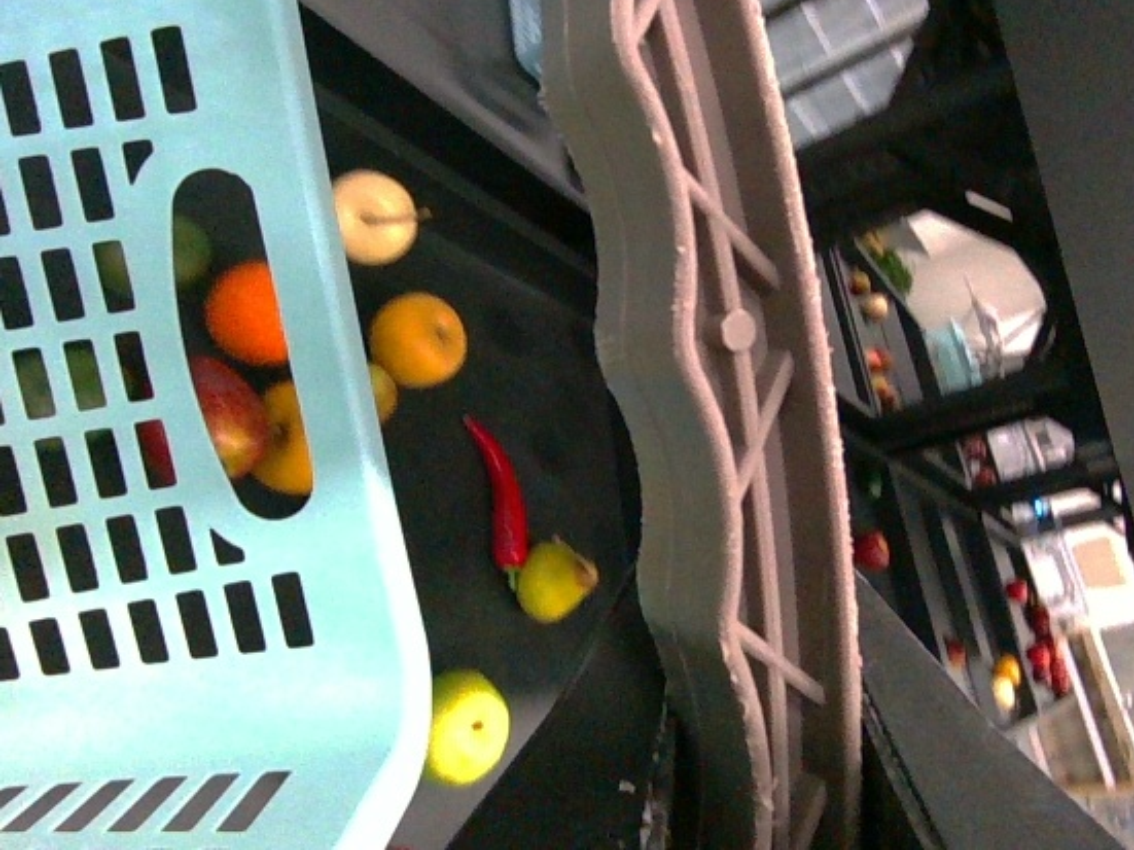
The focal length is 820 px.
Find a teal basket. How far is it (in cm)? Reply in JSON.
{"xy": [217, 665], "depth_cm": 25.6}
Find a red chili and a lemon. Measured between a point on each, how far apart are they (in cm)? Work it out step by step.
Red chili: at (509, 542), depth ≈ 76.2 cm
Lemon: at (556, 577), depth ≈ 76.7 cm
Offset across the image ≈ 5.5 cm
Depth offset = 76.7 - 76.2 = 0.5 cm
Total distance = √(offset across the image² + depth offset²) = √(5.5² + 0.5²) = 5.5 cm
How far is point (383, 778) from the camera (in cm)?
23.2
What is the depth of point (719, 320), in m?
0.07
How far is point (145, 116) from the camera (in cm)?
24.8
